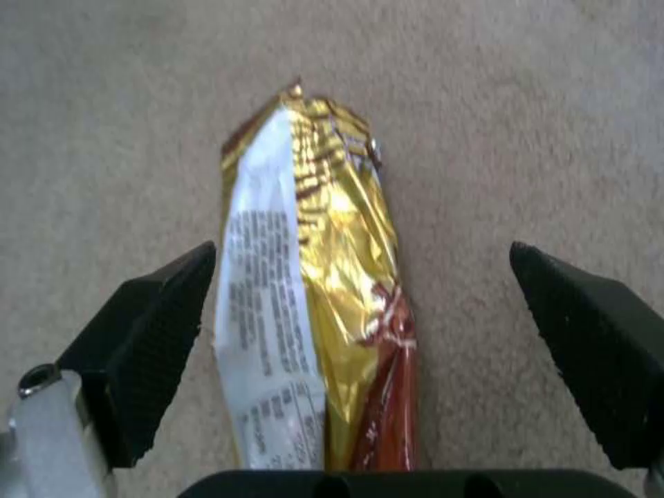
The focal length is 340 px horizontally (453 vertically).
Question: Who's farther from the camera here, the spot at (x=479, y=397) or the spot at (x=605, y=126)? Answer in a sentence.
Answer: It's the spot at (x=605, y=126).

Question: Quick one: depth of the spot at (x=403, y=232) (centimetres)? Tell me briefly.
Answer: Roughly 14.4 centimetres from the viewpoint.

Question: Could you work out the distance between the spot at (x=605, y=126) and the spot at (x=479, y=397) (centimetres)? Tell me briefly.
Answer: Just about 11.4 centimetres.

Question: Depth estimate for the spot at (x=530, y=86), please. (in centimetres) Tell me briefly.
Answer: Roughly 16.5 centimetres.

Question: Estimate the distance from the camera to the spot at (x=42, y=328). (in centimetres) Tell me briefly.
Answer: 14.4 centimetres from the camera.

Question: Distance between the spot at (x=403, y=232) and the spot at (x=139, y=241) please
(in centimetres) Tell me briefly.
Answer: ~11.9 centimetres

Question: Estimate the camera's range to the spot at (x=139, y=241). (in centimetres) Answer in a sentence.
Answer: I'd say 15.3 centimetres.

